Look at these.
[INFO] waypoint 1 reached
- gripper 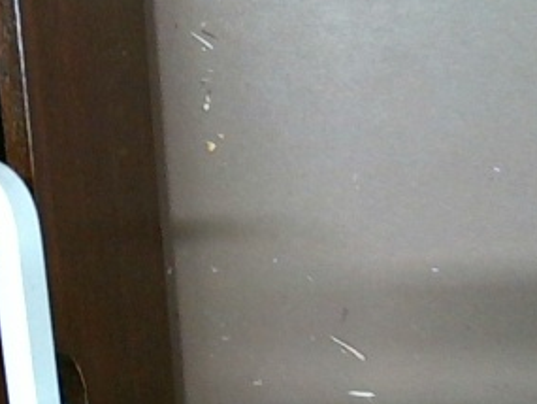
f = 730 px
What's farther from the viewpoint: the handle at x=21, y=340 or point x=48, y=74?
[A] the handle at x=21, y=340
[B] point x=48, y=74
B
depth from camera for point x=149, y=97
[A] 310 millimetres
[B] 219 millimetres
A
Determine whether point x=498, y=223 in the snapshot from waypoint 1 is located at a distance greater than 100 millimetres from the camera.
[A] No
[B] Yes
B
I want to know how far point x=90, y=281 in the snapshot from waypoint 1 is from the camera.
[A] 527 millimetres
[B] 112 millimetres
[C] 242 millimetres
C
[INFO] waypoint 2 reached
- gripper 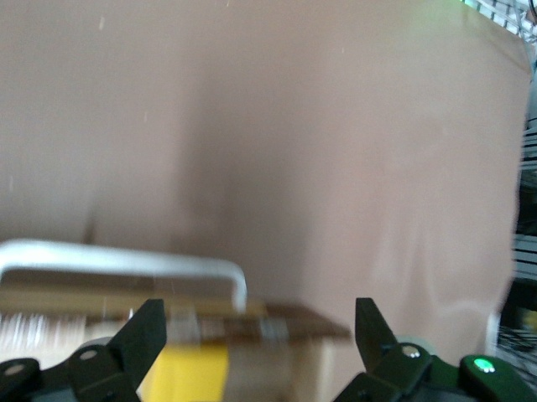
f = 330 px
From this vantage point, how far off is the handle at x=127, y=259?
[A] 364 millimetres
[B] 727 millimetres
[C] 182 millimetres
A
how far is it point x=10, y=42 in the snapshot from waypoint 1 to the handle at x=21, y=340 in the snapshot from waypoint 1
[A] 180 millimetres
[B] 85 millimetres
B
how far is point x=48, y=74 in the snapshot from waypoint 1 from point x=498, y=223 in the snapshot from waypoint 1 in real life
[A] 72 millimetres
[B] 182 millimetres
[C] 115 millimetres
B
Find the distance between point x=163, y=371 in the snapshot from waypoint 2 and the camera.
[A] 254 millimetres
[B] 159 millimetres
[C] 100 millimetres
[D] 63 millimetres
A
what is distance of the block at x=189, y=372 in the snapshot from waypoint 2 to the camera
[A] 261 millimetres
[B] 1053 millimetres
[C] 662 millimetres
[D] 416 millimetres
A
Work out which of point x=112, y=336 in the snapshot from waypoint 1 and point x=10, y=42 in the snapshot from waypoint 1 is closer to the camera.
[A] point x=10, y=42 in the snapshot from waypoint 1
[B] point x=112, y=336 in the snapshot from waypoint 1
A
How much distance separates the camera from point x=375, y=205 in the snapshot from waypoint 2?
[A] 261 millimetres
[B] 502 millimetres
B
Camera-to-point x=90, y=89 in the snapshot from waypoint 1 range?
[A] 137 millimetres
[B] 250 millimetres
B
